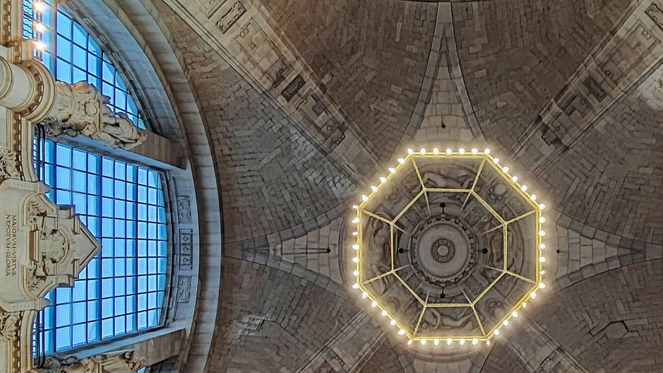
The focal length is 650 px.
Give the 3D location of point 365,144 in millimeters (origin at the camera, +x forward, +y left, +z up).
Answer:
(17611, -982, 1077)

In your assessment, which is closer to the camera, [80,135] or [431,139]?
[80,135]

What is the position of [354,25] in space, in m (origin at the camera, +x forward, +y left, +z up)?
(17.25, -0.71, 4.04)

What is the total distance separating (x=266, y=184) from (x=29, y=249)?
6.90 meters

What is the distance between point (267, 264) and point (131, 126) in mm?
5282

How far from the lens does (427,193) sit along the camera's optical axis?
16.9 m

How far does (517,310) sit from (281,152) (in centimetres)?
738

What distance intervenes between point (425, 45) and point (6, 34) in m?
9.30

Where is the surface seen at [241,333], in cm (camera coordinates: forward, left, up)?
(1779, 229, -394)

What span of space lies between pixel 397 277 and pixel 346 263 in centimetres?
245

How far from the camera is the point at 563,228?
16849mm

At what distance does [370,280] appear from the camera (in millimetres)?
15123

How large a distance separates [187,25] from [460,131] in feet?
23.3

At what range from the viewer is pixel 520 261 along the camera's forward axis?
16.9 meters

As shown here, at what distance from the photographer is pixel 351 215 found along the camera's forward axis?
17.8 m

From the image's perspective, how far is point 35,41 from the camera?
13014mm

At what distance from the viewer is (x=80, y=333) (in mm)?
15949

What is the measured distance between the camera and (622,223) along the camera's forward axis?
1649 centimetres

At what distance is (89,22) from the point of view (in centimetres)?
1627

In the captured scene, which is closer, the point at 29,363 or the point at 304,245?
the point at 29,363
